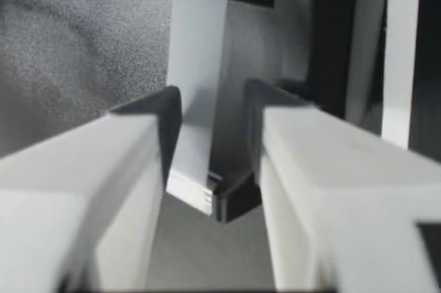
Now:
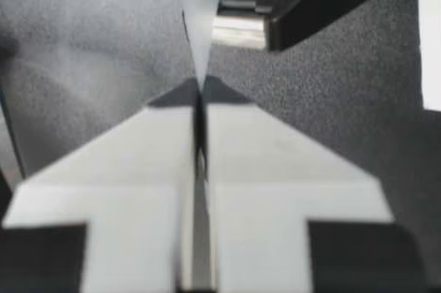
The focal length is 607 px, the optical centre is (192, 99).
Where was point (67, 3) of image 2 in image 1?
[50, 40]
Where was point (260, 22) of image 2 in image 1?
[209, 193]
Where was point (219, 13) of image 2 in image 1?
hidden
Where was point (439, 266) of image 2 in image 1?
out of view
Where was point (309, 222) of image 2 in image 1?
on the gripper
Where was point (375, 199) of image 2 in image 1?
on the gripper
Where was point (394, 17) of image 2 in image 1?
hidden
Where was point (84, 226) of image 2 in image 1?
on the gripper
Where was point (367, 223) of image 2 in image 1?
on the gripper
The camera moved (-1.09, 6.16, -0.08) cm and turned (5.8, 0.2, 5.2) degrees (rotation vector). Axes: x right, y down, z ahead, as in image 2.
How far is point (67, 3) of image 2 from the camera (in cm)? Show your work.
In image 1: (50, 40)
Lens distortion: small
With the camera's turn undone = (50, 40) rotated by (-5.8, -0.2, -5.2) degrees = (46, 115)
Shift in y = 115 - 3 = 112 px
Pixels from centre = 115 - 99 = 16 px
Depth = (focal length × move down - pixels from centre × move ahead) / shift = (607 × 6.16 - 16 × (-0.08)) / 112 = (3739.12 - (-1.28)) / 112 = 3740.4 / 112 = 33.4 cm
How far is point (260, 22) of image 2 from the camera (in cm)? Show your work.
In image 1: (209, 193)
Lens distortion: small
With the camera's turn undone = (209, 193) rotated by (-5.8, -0.2, -5.2) degrees = (219, 255)
Shift in y = 255 - 22 = 233 px
Pixels from centre = 255 - 99 = 156 px
Depth = (focal length × move down - pixels from centre × move ahead) / shift = (607 × 6.16 - 156 × (-0.08)) / 233 = (3739.12 - (-12.48)) / 233 = 3751.6 / 233 = 16.1 cm
